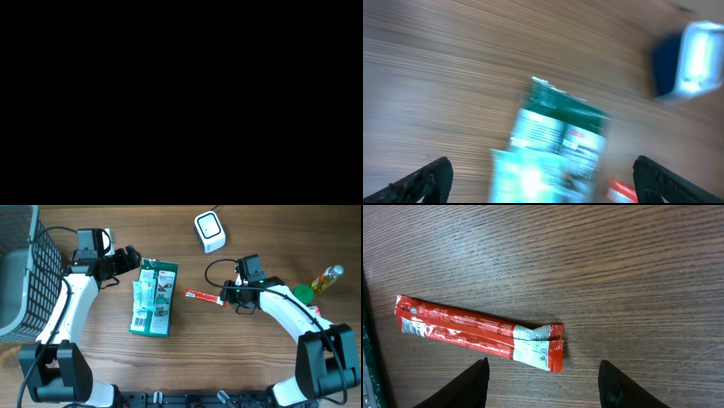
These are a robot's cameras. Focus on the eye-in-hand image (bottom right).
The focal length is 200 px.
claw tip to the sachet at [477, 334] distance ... 2.9 in
